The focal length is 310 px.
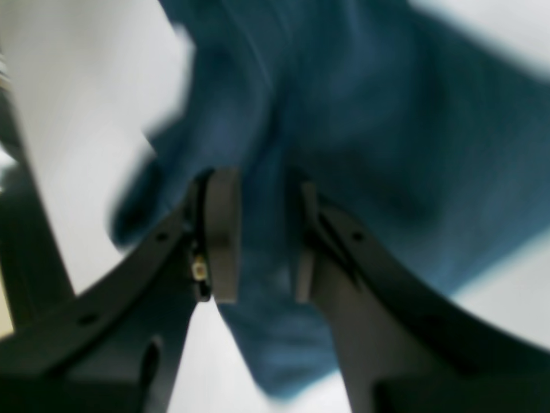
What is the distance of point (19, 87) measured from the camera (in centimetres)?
31.4

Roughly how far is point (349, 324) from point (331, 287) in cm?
1.1

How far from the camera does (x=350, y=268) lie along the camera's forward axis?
0.241ft

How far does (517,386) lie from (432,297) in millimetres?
24

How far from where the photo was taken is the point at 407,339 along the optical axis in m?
0.056

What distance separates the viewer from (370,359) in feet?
0.229

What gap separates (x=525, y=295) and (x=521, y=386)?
159 millimetres

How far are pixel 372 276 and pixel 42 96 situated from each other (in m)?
0.363

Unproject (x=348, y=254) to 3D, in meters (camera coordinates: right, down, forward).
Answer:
(0.018, 0.011, 0.076)

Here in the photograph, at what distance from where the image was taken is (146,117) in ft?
0.821

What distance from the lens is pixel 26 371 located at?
0.043 meters

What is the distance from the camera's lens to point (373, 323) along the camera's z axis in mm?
66

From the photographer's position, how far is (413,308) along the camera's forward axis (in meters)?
0.061

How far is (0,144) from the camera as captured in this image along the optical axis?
2.345 ft

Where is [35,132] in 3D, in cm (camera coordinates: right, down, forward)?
(-23.6, -7.3, 29.6)

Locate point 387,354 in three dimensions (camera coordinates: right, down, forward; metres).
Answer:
(0.022, 0.029, 0.063)

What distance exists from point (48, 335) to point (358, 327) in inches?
2.44
